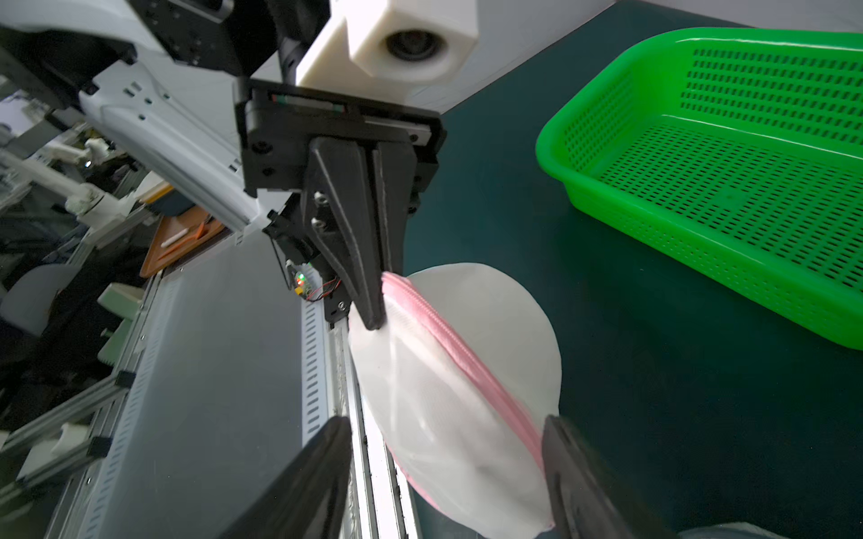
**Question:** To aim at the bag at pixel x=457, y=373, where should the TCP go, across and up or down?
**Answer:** right: 0.5 centimeters, up: 0.8 centimeters

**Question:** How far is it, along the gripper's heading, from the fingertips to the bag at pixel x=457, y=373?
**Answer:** 1.6 centimeters

